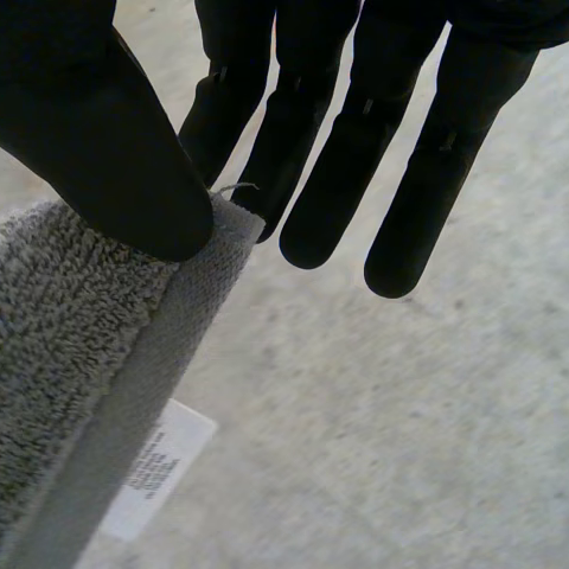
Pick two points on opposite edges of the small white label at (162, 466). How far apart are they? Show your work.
Actual size ≈ 19.3 cm
Edge pixels: (122, 540), (194, 411)
Apparent size = sqrt((194 - 122)^2 + (540 - 411)^2) = 148 px
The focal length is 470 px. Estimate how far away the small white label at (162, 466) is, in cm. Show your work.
Distance = focal length * actual size / apparent size = 470 * 19.3 / 148 = 61.3 cm
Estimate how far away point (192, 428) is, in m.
0.624
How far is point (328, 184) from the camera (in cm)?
15.0
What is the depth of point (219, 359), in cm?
63.3
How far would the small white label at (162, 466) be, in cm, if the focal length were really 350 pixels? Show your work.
Distance = focal length * actual size / apparent size = 350 * 19.3 / 148 = 45.6 cm
